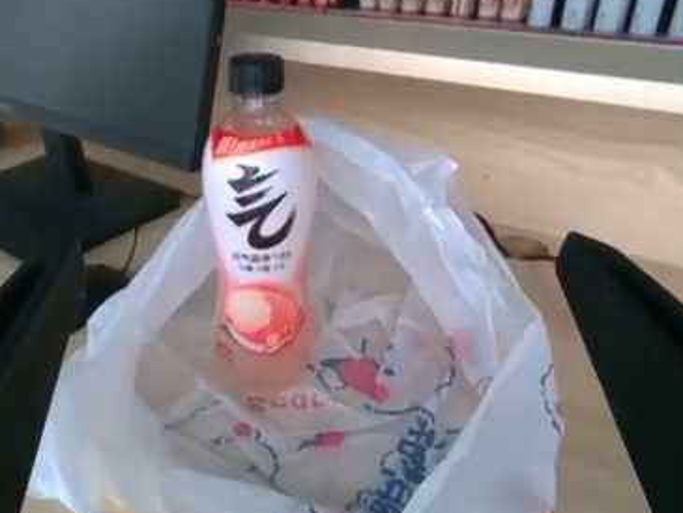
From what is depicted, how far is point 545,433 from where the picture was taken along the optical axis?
12.91 inches

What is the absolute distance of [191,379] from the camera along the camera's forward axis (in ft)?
1.268

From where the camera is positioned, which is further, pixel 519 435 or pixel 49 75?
pixel 49 75

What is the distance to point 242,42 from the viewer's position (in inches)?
21.79

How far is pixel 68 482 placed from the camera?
0.248 m

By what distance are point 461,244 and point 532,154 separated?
224 millimetres

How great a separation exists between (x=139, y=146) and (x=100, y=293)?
0.388 feet

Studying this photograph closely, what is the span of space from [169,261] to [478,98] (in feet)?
1.106

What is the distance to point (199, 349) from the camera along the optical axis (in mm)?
406

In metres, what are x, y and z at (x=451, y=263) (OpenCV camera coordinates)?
(0.068, 0.005, 0.388)

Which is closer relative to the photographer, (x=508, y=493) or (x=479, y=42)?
(x=508, y=493)

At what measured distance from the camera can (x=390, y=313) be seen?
458mm

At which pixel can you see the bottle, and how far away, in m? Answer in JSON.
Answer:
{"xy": [261, 205], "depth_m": 0.324}

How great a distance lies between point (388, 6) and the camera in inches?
72.32

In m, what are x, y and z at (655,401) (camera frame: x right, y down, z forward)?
(0.047, 0.022, 0.096)

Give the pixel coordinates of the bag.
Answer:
[435, 448]

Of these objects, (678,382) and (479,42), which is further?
(479,42)

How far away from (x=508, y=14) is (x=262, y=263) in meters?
1.606

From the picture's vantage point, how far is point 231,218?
330 mm
